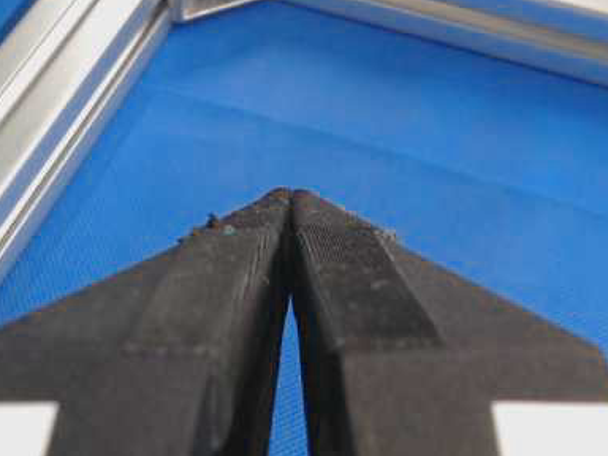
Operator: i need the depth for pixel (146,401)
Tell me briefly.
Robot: About 6.9 centimetres from the camera.
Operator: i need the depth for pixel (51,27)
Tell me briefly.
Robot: About 29.7 centimetres from the camera.
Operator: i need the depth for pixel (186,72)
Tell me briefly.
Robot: About 32.3 centimetres from the camera.
